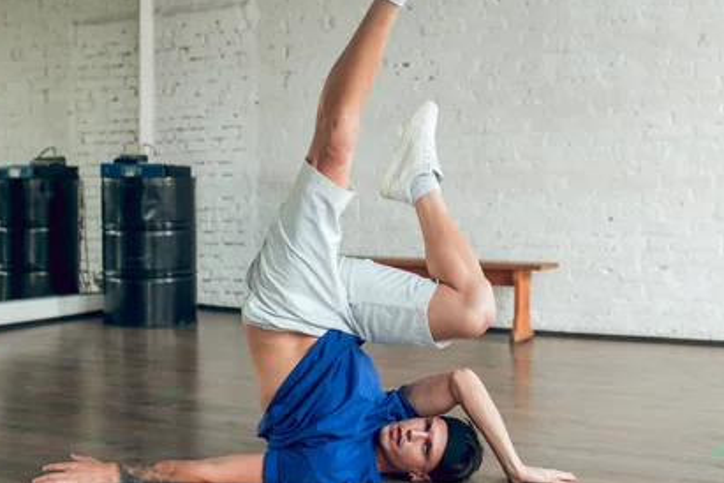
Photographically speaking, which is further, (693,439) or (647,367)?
(647,367)

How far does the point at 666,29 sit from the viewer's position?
537cm

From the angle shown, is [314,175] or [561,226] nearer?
[314,175]

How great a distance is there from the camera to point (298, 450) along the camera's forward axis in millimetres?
2553

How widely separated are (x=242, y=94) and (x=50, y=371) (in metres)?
3.03

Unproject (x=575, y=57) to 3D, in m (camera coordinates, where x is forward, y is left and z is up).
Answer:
(5.62, -1.35, 1.17)

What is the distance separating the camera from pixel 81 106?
266 inches

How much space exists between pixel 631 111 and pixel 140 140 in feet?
12.5

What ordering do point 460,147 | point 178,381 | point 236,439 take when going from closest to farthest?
1. point 236,439
2. point 178,381
3. point 460,147

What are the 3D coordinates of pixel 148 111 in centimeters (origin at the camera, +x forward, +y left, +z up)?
(719, 173, 105)

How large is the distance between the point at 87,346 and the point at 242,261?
1834 millimetres

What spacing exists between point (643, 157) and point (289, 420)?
12.0 feet

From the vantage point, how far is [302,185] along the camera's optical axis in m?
2.52

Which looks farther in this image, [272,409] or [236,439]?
[236,439]

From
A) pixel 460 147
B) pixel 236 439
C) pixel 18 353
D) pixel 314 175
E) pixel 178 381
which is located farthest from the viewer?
pixel 460 147

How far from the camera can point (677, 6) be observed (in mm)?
5337

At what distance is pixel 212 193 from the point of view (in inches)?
275

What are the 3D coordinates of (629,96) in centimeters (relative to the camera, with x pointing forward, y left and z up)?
(548, -166, 90)

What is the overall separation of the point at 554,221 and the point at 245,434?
311 centimetres

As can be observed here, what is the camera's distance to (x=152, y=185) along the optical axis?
594 centimetres

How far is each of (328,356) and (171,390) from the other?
1.68 meters

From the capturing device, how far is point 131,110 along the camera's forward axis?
23.2 feet

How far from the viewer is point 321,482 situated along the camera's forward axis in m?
2.53
